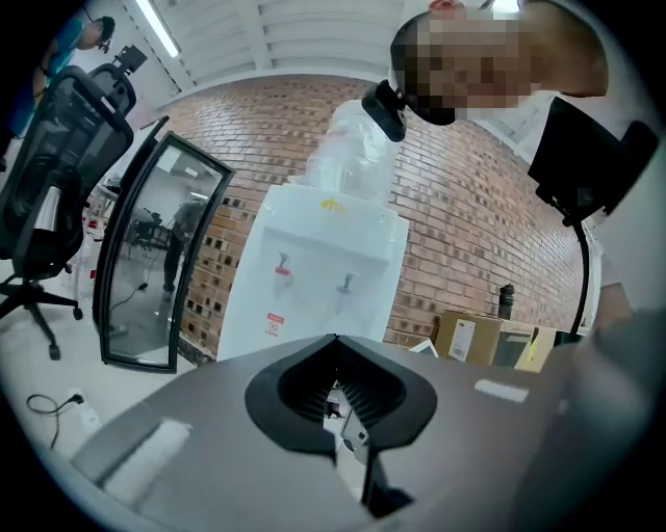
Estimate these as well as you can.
the point at (x=318, y=127) camera range - 78cm
Euclidean the point at (x=318, y=127)–the point at (x=418, y=194) - 72cm
distance from camera to the point at (x=322, y=302) - 27cm
farther object (the point at (x=275, y=228) | the point at (x=418, y=194)) - The point at (x=418, y=194)
spatial distance the point at (x=389, y=291) to the point at (x=322, y=302) - 12cm
viewer distance to the point at (x=389, y=291) - 26cm
distance from camera to the point at (x=299, y=309) - 27cm
